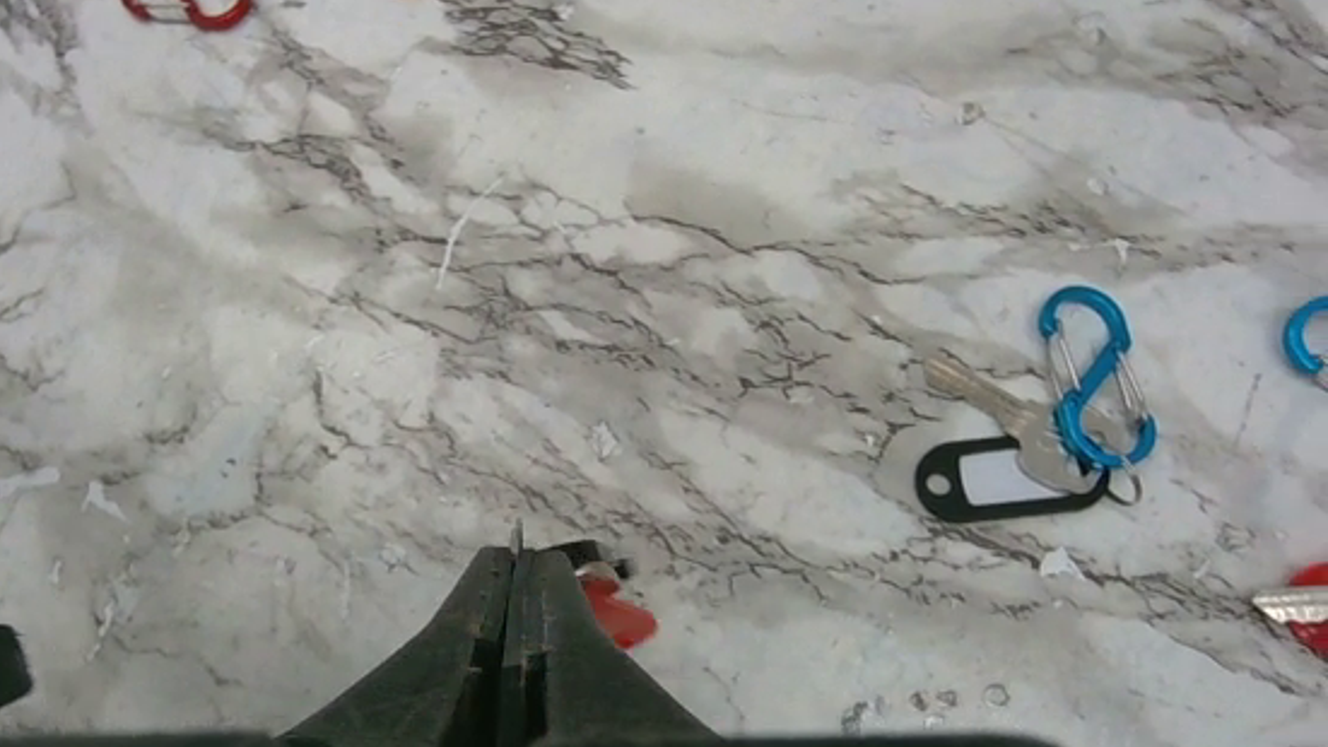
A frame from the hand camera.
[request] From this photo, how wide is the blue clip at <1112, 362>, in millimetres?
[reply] It's about 19 millimetres across.
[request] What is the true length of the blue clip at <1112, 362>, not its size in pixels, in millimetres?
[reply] Roughly 50 millimetres at its longest.
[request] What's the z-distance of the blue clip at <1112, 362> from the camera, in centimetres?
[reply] Depth: 24.7 centimetres.
